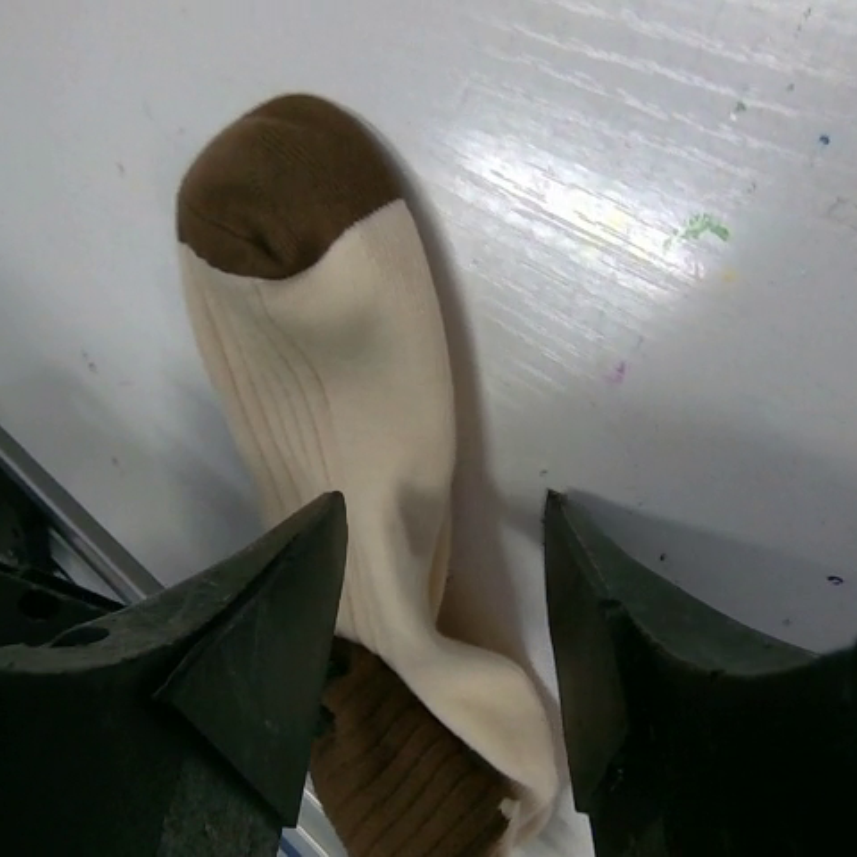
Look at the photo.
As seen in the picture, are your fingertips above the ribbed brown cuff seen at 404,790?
yes
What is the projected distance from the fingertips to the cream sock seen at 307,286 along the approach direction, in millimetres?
around 36mm
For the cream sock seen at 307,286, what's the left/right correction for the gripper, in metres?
0.029m to the left
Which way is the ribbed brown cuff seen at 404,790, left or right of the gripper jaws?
left
